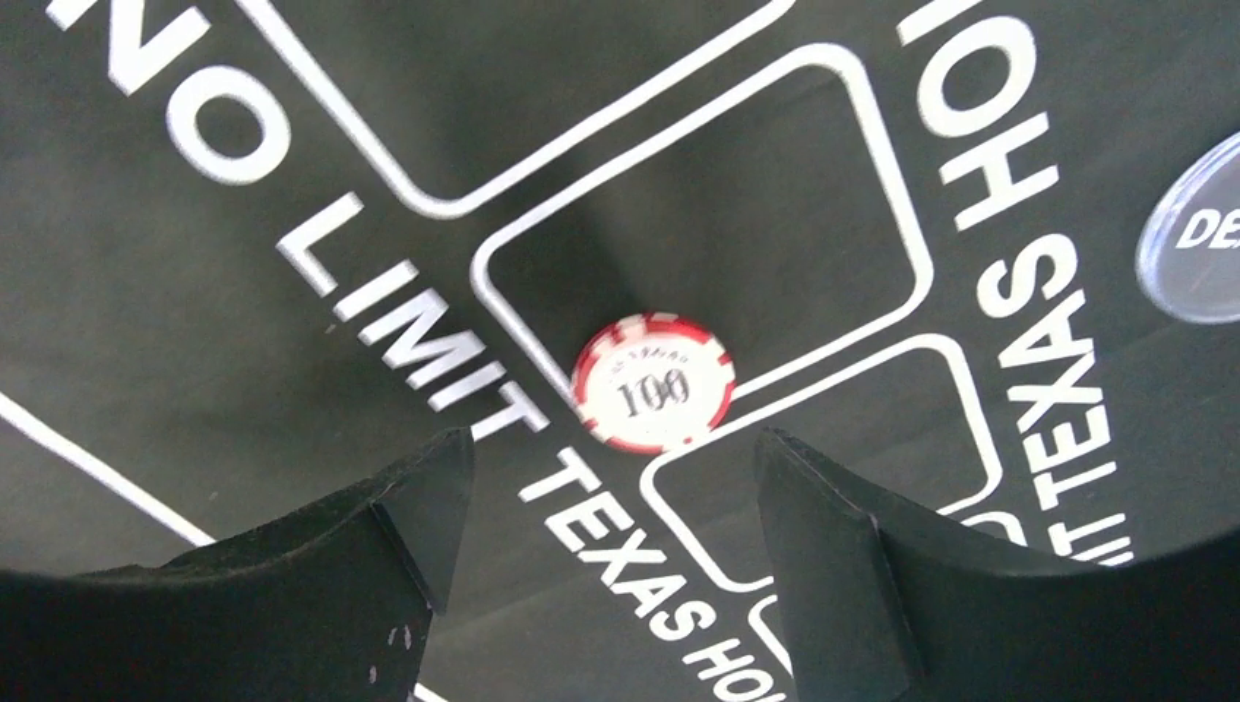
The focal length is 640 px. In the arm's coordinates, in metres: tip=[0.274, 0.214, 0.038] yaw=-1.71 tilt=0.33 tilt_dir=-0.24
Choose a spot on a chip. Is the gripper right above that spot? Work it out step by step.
Chip: at (652, 372)
Where the gripper would land: (610, 397)
Gap right in the picture ≈ 0.011 m
Gap up in the picture ≈ 0.008 m
Picture right, in the arm's axes = (cos(yaw), sin(yaw)) = (cos(-1.71), sin(-1.71)) = (-0.139, -0.990)
Picture up, in the arm's axes = (-sin(yaw), cos(yaw)) = (0.990, -0.139)
Move = gap right · picture right + gap up · picture up = 0.011 · (-0.139, -0.990) + 0.008 · (0.990, -0.139) = (0.006, -0.012) m
Target = tip + move = (0.274, 0.214) + (0.006, -0.012) = (0.280, 0.202) m
Length of the move = √(0.006² + (-0.012)²) = 0.013 m
Lined up (within 0.02 m)? 0.013 < 0.02, so yes
